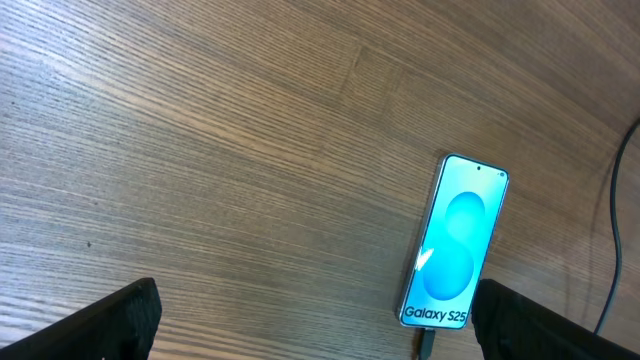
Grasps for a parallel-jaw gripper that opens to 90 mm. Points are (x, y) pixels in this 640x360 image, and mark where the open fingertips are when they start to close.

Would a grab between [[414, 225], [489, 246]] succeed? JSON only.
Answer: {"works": true}

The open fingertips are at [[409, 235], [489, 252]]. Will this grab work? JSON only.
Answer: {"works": true}

